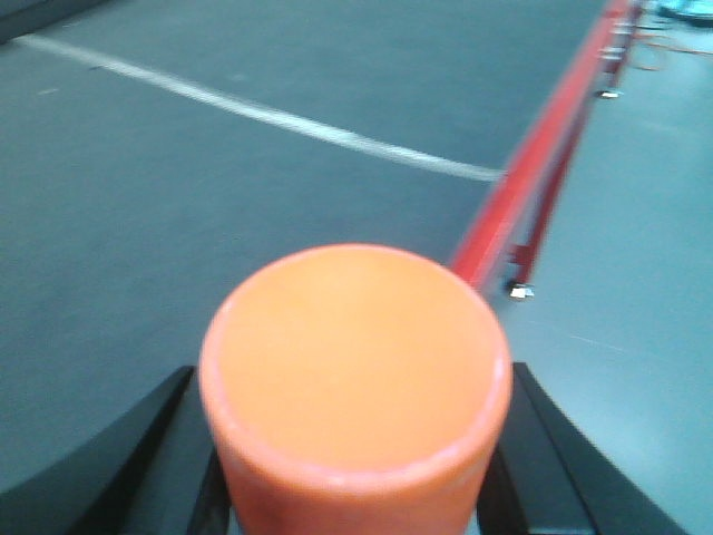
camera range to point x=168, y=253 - 53 centimetres
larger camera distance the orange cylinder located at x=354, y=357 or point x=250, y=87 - point x=250, y=87
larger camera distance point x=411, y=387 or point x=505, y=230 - point x=505, y=230
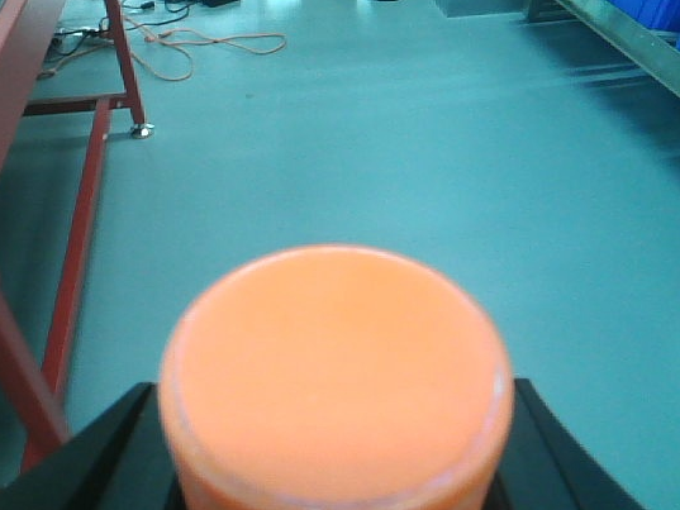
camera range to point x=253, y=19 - 271 centimetres
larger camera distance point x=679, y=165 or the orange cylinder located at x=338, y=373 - point x=679, y=165
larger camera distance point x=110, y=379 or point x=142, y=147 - point x=142, y=147
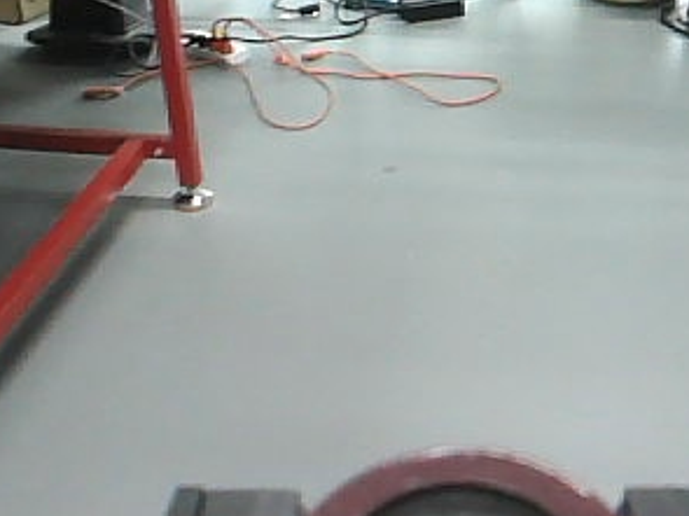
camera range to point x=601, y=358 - 183 centimetres
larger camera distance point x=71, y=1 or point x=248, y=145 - point x=71, y=1
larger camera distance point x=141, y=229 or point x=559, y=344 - point x=141, y=229
